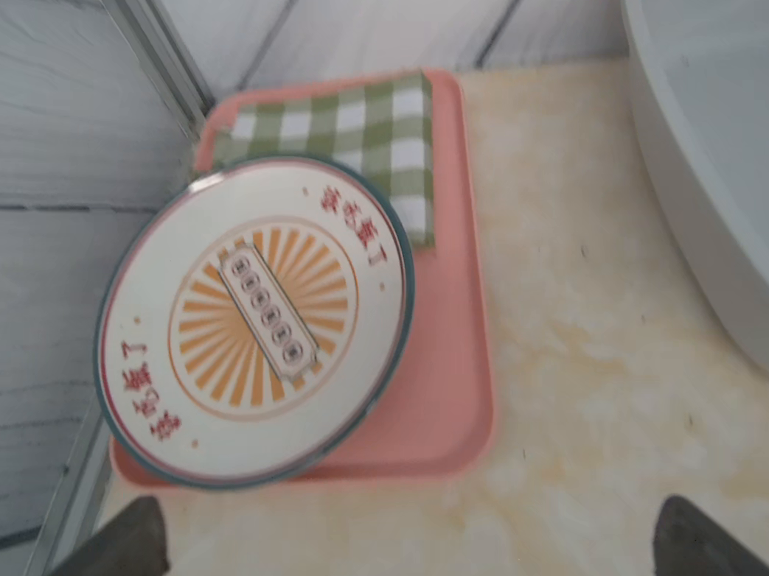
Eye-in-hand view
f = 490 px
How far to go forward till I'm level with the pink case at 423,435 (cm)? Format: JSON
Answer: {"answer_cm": 12.7}
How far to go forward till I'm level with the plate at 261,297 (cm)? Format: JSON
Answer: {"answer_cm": 19.6}
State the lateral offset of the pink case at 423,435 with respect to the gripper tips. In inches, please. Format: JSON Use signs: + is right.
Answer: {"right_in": 0.7}
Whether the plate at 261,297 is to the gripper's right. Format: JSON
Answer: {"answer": false}
